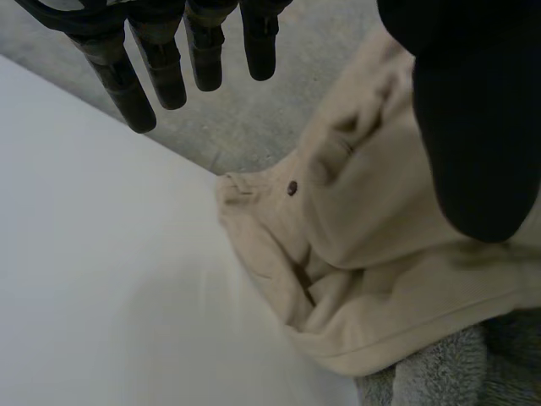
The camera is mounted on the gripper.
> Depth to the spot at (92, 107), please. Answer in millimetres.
Approx. 457 mm
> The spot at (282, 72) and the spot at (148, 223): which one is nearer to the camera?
The spot at (148, 223)
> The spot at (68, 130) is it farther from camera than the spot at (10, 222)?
Yes
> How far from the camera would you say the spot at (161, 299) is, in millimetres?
Approx. 320 mm
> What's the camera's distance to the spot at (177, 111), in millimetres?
Approx. 486 mm
